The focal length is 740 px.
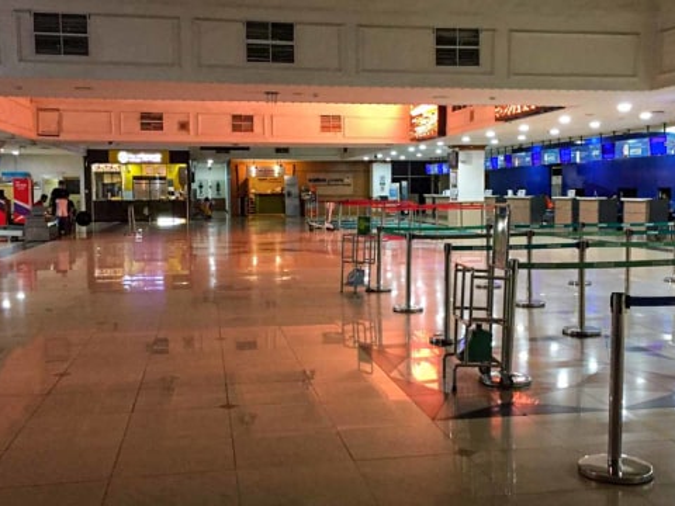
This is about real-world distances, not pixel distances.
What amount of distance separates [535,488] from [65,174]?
1803 inches

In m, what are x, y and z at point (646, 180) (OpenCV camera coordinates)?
(11.11, -2.61, 26.21)

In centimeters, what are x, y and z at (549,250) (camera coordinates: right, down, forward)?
(523, -5, 1809)

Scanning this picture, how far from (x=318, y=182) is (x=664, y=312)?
36874mm

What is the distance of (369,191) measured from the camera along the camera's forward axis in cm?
4536

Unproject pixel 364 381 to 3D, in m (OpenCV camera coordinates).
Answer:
(0.23, 1.07, 6.16)

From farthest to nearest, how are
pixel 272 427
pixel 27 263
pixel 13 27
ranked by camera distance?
pixel 27 263 > pixel 13 27 > pixel 272 427

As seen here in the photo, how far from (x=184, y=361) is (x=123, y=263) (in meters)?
9.63

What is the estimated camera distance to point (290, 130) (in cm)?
2795

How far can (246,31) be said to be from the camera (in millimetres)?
13047

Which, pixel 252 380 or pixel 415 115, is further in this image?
pixel 415 115

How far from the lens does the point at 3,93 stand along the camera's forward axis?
14.8 meters

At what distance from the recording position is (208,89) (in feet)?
45.8

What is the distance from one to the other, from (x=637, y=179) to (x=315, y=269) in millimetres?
17078

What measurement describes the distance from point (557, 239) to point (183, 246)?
1143cm

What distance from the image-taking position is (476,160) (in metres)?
28.9

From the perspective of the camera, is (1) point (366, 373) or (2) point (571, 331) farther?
(2) point (571, 331)

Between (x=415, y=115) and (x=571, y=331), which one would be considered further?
(x=415, y=115)

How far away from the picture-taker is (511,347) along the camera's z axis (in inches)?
241

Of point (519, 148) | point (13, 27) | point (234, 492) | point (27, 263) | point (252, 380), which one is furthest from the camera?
point (519, 148)

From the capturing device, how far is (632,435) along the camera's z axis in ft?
15.7

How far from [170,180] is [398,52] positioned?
23.9 m

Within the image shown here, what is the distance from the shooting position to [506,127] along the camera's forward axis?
21.8m
